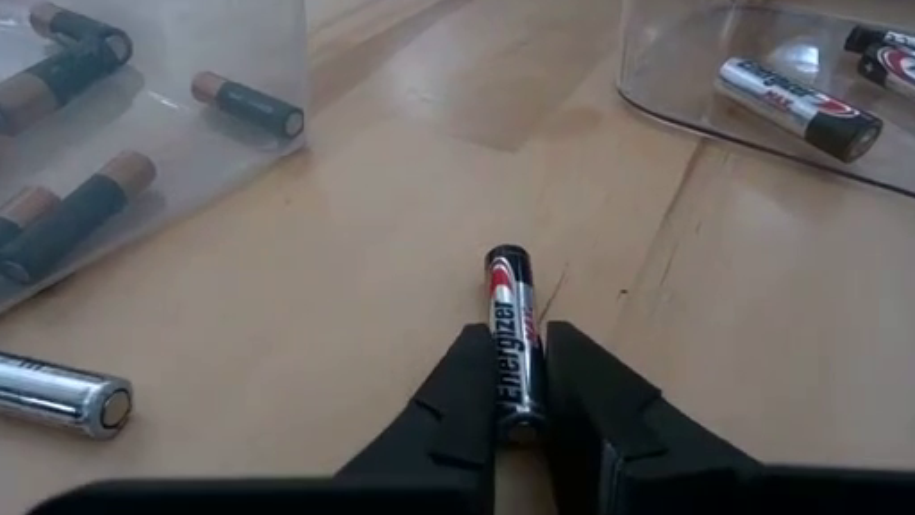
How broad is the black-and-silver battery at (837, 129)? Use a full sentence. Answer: The black-and-silver battery at (837, 129) is approximately 0.6 in in width.
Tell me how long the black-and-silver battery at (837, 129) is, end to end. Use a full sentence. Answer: Tip to tip, the black-and-silver battery at (837, 129) measures about 2.0 in.
